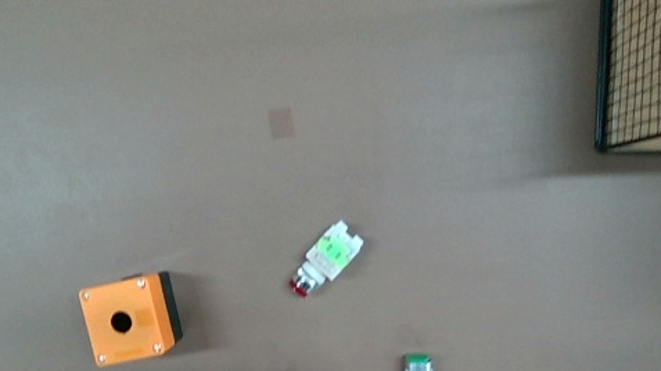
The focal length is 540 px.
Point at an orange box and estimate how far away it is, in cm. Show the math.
Pixel: (132, 316)
Edge pixels: (88, 330), (176, 309)
Size in the image = √((176 − 88)² + (330 − 309)²) = 90 px
Actual size ≈ 8.7 cm
Depth = focal length × actual size ÷ size in the image = 540 × 8.7 ÷ 90 = 52.2 cm
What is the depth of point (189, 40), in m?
0.55
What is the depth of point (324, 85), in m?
0.54
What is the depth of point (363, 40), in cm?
53.1
